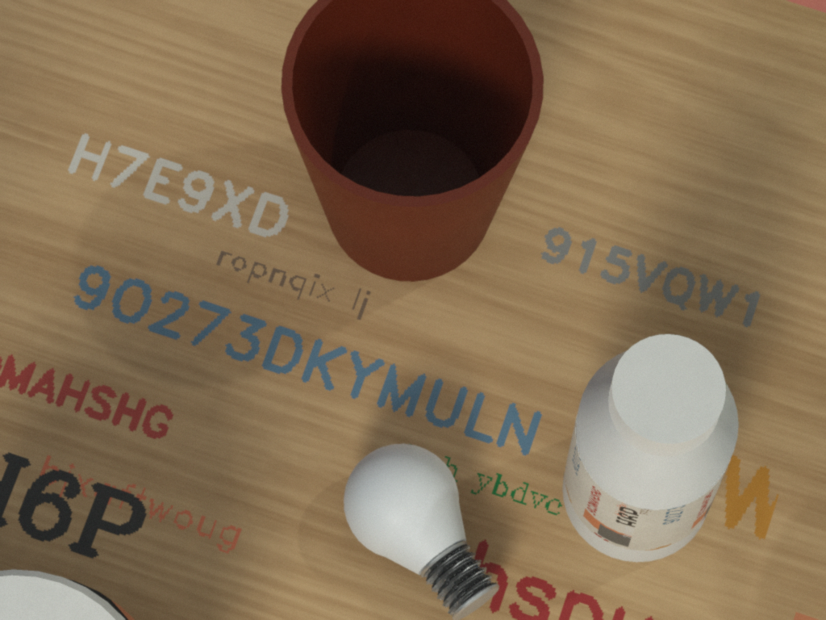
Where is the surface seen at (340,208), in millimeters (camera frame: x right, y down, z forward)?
(-20, -28, 861)

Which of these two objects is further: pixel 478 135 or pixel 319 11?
pixel 478 135

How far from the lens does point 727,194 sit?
93.5 centimetres

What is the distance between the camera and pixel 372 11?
866 millimetres

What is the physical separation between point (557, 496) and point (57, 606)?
175 mm

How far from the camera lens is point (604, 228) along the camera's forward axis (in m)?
0.932

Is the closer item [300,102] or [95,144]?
[300,102]

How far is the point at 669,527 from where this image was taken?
0.862m

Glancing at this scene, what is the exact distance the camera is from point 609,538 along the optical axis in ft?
2.894

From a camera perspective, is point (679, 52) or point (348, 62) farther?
point (679, 52)

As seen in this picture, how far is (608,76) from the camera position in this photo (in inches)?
37.28

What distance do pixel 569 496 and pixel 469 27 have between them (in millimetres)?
138

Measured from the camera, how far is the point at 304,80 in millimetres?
859

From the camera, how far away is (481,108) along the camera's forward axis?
2.959 ft

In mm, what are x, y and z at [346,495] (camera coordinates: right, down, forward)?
(-19, 53, 883)

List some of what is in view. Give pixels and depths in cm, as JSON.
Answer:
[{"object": "bottle", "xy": [649, 449], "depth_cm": 80.9}]

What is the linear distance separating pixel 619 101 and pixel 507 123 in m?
0.073
